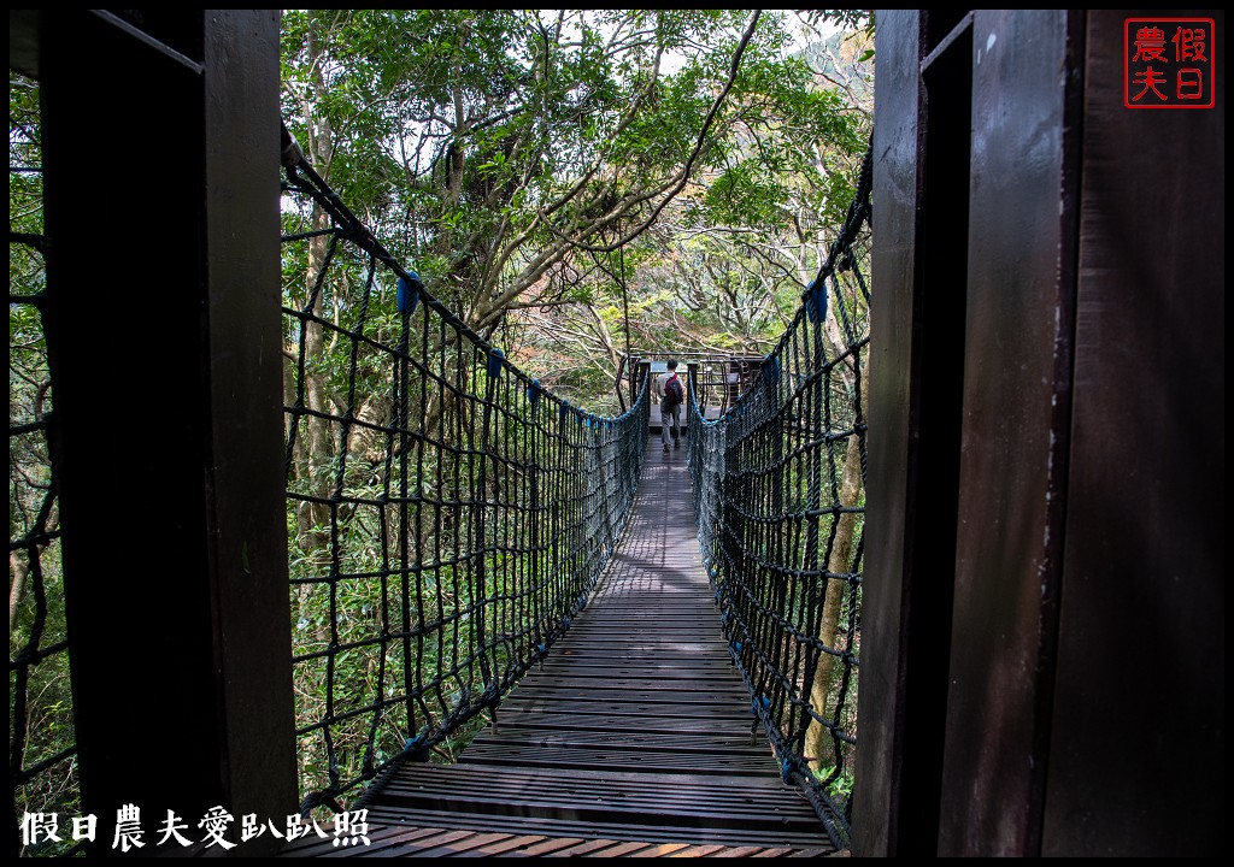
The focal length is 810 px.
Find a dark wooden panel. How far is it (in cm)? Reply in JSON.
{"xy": [1010, 429], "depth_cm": 140.0}
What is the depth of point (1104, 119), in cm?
130.0
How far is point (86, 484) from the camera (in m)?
1.641
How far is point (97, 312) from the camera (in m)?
1.631
